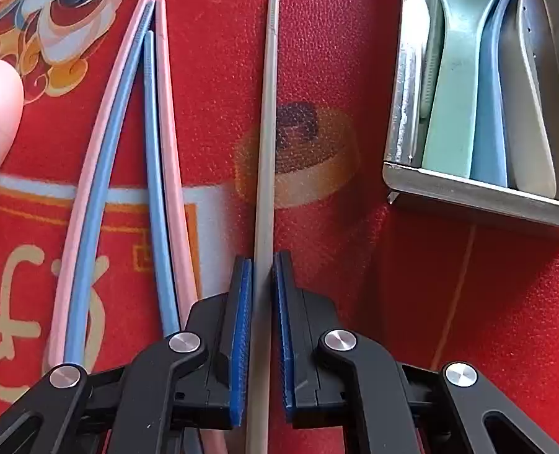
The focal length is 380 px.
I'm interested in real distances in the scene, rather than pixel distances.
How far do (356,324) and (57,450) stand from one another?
98mm

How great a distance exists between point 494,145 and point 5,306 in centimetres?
20.4

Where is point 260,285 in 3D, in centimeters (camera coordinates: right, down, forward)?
(-0.6, 1.9, 12.2)

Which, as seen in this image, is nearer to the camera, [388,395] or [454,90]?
[388,395]

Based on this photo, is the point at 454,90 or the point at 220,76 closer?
the point at 454,90

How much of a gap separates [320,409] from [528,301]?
98mm

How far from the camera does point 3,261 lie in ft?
0.458

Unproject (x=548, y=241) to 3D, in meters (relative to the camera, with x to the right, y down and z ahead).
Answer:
(0.105, 0.009, 0.123)

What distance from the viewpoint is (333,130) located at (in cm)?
13.9

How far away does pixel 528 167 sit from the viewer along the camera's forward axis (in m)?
0.115

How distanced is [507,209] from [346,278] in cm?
5.8

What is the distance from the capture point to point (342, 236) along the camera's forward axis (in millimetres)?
131

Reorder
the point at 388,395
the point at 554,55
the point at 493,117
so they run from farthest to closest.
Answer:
the point at 554,55
the point at 493,117
the point at 388,395

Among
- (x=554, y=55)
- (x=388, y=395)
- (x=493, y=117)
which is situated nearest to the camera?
(x=388, y=395)

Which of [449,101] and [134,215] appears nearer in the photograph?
[449,101]

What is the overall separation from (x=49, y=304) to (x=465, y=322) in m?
0.158

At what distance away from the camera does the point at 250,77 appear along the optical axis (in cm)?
14.6

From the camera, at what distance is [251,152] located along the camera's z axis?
0.140 metres

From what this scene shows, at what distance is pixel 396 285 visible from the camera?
126 mm

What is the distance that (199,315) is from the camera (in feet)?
0.317

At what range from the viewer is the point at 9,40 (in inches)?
6.61

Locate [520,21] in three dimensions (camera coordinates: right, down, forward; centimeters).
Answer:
(10.0, -7.9, 11.7)

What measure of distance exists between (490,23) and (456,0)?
2.0cm
